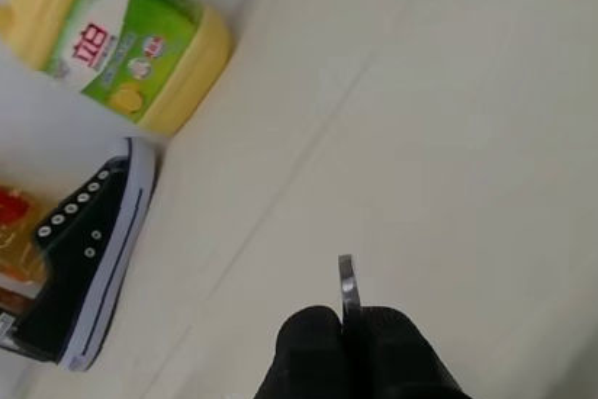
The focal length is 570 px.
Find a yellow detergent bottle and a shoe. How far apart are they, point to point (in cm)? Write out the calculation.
Yellow detergent bottle: at (92, 19), depth ≈ 52.5 cm
Shoe: at (84, 240), depth ≈ 55.9 cm
Gap across the image ≈ 20.4 cm
Depth gap = 55.9 - 52.5 = 3.4 cm
Distance = sqrt(gap across the image^2 + depth gap^2) = sqrt(20.4^2 + 3.4^2) = 20.7 cm
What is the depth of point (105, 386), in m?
0.467
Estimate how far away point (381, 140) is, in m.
0.258
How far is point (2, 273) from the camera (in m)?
0.651
